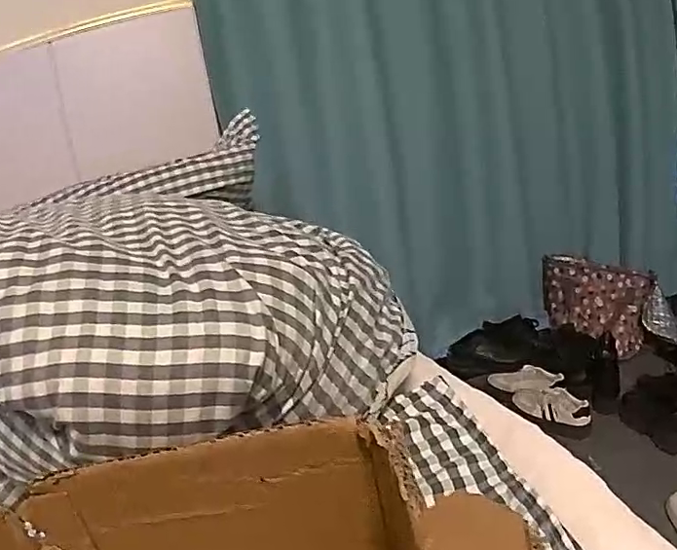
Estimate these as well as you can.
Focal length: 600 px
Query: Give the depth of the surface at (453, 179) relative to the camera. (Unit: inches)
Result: Close to 67.0 inches.
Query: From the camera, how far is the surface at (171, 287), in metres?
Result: I'd say 0.397 metres.
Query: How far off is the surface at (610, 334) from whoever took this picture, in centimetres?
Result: Roughly 160.8 centimetres from the viewpoint.
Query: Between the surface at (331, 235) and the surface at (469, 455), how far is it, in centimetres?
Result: About 23.8 centimetres apart.
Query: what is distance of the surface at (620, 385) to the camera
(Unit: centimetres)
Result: 157.5 centimetres or so.
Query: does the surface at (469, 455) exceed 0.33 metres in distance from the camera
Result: Yes.
